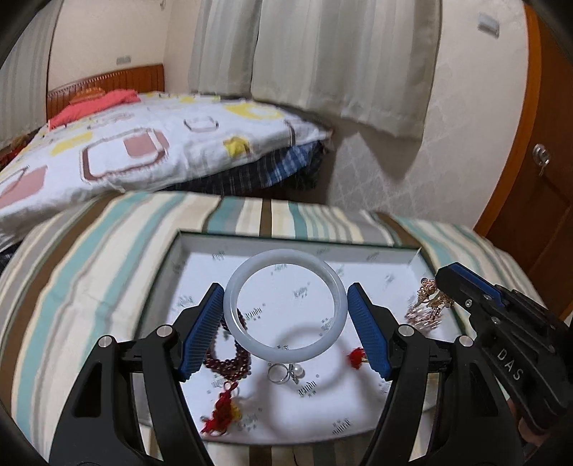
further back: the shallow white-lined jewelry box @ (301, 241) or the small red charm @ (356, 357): the shallow white-lined jewelry box
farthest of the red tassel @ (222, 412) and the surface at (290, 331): the surface at (290, 331)
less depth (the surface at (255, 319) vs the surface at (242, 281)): the surface at (242, 281)
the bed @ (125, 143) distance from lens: 45.7 centimeters
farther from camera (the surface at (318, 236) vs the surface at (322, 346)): the surface at (318, 236)
